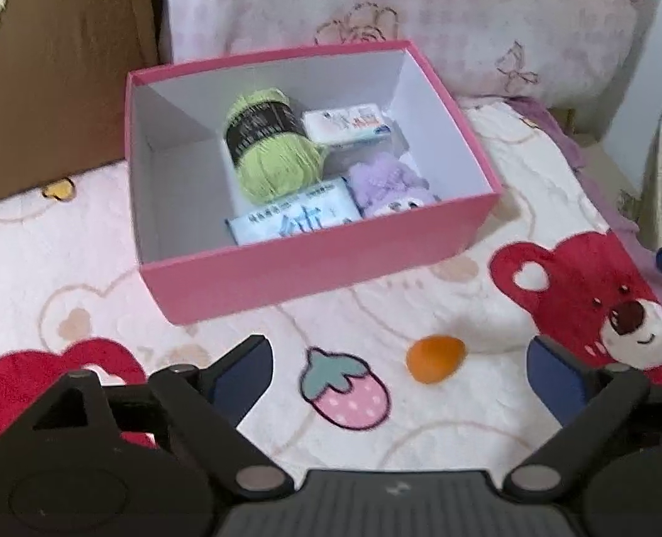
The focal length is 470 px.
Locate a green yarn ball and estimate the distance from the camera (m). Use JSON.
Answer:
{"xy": [271, 141], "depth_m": 0.405}

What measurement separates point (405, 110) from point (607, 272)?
291 millimetres

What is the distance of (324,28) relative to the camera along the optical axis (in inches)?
16.85

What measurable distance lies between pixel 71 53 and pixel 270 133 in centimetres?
20.5

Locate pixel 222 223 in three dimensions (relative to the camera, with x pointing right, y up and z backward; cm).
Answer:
(-10.5, 4.2, -44.6)

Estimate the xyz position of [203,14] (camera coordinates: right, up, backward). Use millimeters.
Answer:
(-127, 233, -383)

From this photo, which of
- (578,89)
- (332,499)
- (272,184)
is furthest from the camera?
(578,89)

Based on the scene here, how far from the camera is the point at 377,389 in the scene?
0.387m

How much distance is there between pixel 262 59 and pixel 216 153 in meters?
0.114

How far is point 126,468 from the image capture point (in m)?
0.062

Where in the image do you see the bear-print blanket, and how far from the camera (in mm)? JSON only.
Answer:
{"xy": [45, 298], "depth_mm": 388}

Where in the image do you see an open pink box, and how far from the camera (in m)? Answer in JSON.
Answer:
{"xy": [315, 279], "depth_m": 0.398}

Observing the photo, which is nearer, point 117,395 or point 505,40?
point 117,395

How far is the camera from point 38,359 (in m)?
0.362

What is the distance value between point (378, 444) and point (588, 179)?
0.407 meters

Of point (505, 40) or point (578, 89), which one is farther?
point (578, 89)

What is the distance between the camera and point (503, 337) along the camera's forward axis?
1.363 feet

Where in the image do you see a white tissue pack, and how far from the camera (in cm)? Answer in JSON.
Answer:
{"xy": [350, 125], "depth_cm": 44.8}

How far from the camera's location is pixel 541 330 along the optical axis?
0.420 meters

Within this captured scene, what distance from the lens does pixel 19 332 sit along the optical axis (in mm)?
369

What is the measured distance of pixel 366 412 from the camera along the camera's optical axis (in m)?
0.376

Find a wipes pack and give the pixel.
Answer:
[297,220]
